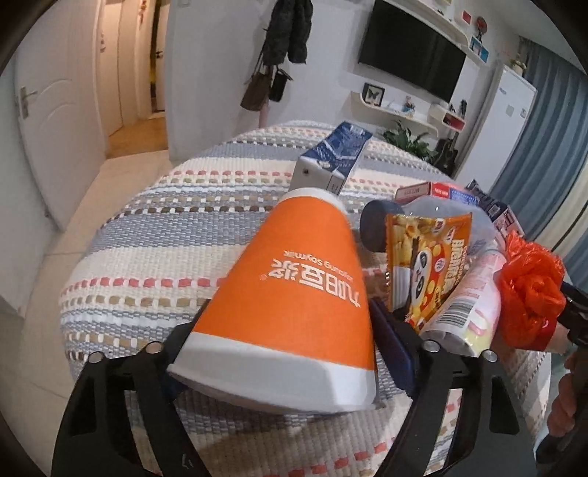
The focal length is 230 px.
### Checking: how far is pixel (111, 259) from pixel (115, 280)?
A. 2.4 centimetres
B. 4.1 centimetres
A

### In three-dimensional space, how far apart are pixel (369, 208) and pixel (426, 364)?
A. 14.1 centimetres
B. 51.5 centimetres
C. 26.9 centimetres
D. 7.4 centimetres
A

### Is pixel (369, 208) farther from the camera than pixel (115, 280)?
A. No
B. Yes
B

